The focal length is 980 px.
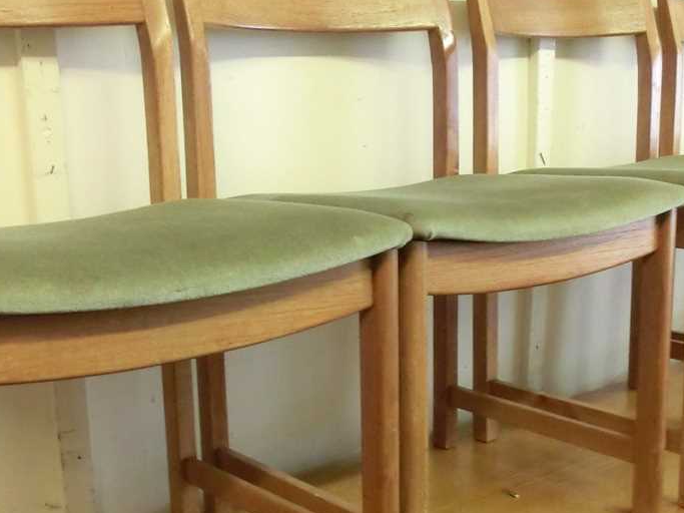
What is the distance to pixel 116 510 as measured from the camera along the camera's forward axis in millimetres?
1352

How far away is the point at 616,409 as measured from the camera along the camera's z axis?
177cm

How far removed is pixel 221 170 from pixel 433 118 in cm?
38

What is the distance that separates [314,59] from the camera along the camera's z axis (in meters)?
1.53

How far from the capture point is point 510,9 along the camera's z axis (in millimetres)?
1665

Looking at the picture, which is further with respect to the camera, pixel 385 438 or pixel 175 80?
pixel 175 80

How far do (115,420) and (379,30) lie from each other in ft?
2.21

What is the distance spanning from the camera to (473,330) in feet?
5.51

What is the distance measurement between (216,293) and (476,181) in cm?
66

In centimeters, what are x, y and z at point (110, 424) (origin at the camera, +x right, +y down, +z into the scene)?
(-32, 23, 134)

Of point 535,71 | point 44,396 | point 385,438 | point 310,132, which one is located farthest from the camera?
point 535,71

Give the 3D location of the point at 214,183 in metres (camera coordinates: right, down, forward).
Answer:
(-0.16, -0.09, 1.26)

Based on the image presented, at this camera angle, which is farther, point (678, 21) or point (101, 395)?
point (678, 21)

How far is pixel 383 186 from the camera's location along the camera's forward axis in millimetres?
1638

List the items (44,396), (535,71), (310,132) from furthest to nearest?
1. (535,71)
2. (310,132)
3. (44,396)

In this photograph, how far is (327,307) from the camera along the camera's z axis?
0.90m

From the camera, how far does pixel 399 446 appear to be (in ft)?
3.21

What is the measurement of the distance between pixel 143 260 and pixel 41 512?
674mm

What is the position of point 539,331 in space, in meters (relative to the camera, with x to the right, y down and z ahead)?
(0.39, 0.15, 1.90)

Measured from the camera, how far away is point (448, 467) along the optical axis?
4.87 ft

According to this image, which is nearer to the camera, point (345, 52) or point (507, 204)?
point (507, 204)

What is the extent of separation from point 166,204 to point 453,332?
67 centimetres

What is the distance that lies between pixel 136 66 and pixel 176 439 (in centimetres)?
50
